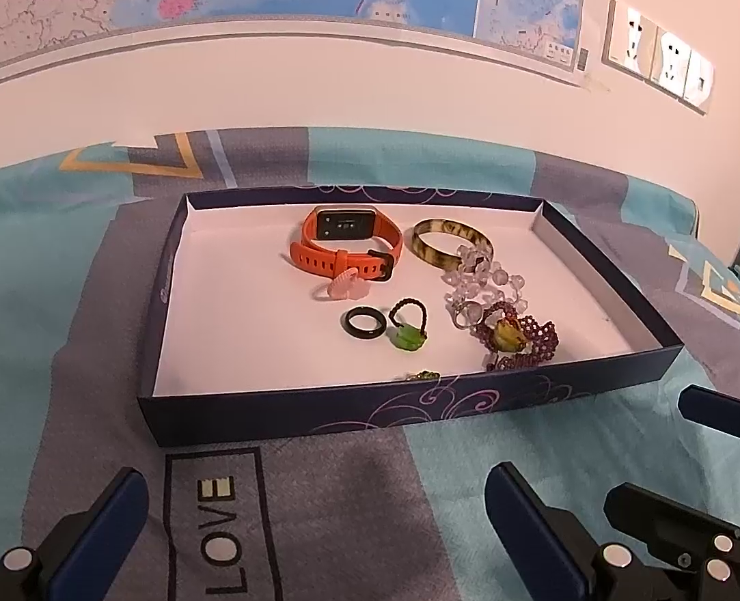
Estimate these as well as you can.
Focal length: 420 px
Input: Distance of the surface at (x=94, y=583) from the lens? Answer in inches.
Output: 2.3 in
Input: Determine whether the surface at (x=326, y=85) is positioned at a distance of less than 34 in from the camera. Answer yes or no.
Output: yes
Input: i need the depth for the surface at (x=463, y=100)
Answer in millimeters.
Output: 399 mm
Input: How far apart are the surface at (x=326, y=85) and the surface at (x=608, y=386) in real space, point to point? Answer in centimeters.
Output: 33.9 cm
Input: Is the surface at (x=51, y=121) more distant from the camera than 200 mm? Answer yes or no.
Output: yes
